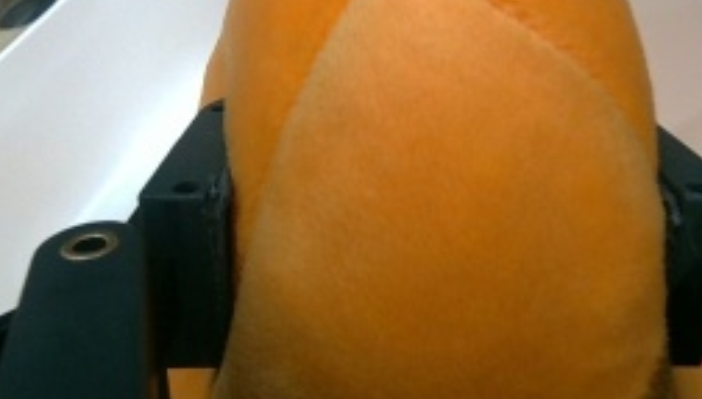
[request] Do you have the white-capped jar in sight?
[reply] Nope.
[request] What distance is pixel [564, 308] from the camera at?
[reply] Roughly 7.1 cm.
[request] For this image, determine the depth of the plush toy at [444, 174].
[reply] Roughly 6.9 cm.
